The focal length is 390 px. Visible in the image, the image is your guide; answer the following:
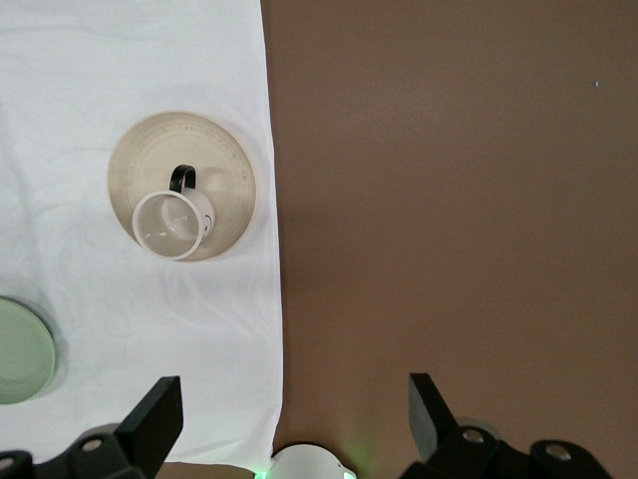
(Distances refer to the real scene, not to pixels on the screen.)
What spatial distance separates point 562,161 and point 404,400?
0.467 metres

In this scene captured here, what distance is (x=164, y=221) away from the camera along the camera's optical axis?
0.600m

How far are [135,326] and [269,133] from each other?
394 millimetres

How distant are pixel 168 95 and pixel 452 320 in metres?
0.567

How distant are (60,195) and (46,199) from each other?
0.025 metres

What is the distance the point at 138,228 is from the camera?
52.2cm

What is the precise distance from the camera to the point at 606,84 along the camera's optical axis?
0.553 meters

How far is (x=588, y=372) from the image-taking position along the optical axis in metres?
0.653

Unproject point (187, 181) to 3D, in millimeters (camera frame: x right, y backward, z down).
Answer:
(-198, -571, -89)

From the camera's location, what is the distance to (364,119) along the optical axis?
1.876 ft

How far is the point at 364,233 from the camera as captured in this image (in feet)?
1.999

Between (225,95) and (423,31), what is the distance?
298mm

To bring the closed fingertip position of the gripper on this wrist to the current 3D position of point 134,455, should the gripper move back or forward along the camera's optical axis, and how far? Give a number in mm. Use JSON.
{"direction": "back", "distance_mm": 51}

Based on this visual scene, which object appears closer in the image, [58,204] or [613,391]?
[58,204]

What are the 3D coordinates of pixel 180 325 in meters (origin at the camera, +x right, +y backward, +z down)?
(-0.236, -0.647, 0.142)

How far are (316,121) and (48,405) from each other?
2.254ft

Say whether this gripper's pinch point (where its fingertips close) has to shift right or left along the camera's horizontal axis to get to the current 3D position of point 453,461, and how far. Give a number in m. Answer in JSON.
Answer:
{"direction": "right", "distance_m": 0.043}

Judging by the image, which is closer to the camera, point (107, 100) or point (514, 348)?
point (107, 100)

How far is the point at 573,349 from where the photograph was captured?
64.5 centimetres

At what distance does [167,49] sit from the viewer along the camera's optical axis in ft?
1.819

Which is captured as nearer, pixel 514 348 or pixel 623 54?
pixel 623 54

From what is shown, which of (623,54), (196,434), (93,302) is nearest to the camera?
(623,54)

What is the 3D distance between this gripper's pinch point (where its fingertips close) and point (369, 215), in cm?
45.8

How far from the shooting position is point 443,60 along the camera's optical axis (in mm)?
551

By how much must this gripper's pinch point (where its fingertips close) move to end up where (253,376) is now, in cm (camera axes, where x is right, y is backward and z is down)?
(-10.6, -50.1, 17.5)

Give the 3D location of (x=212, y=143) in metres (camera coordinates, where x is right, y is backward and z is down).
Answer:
(-0.163, -0.578, -0.147)

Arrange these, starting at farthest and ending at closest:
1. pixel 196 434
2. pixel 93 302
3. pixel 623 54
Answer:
1. pixel 196 434
2. pixel 93 302
3. pixel 623 54
